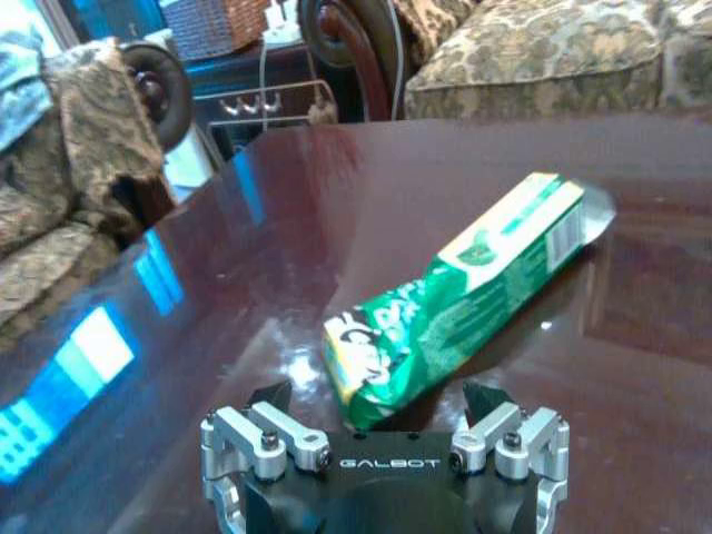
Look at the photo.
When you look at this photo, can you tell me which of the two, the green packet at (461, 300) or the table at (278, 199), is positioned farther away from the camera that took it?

table

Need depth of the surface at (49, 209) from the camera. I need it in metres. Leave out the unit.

0.826

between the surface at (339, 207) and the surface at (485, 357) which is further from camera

surface at (339, 207)

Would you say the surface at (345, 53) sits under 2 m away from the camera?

yes

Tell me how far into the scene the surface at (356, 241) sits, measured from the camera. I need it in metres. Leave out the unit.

0.380

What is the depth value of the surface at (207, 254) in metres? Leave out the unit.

0.440

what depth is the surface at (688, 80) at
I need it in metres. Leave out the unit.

0.643

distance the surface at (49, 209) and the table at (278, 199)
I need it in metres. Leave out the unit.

0.691

